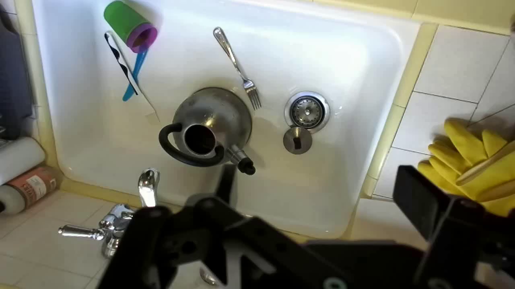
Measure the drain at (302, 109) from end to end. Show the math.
Physical size ≈ 11.0 cm
Opposite edges: (286, 104), (328, 117)
Size in pixels = √((328 - 286)² + (117 - 104)²) = 44 px
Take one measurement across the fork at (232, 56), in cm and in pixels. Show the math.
Physical size ≈ 21.5 cm
Opposite edges: (216, 27), (260, 107)
Size in pixels = √((260 - 216)² + (107 - 27)²) = 91 px
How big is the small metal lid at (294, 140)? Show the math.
Physical size ≈ 7.3 cm
Opposite edges: (283, 140), (312, 140)
Size in pixels = 312 - 283 = 29 px
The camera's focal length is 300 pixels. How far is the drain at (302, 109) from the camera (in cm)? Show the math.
Distance = focal length · physical size / size in pixels = 300 · 11.0 / 44 = 75.0 cm
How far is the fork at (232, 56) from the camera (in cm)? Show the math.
Distance = focal length · physical size / size in pixels = 300 · 21.5 / 91 = 70.9 cm
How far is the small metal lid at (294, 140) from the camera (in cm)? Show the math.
Distance = focal length · physical size / size in pixels = 300 · 7.3 / 29 = 75.5 cm
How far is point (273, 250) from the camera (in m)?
0.083
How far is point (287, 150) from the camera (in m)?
0.776
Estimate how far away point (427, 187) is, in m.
0.131
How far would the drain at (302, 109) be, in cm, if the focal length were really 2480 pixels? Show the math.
Distance = focal length · physical size / size in pixels = 2480 · 11.0 / 44 = 620.0 cm
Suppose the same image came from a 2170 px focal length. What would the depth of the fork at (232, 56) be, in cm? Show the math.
Distance = focal length · physical size / size in pixels = 2170 · 21.5 / 91 = 512.7 cm
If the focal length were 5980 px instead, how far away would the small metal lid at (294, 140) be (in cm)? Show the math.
Distance = focal length · physical size / size in pixels = 5980 · 7.3 / 29 = 1505.3 cm
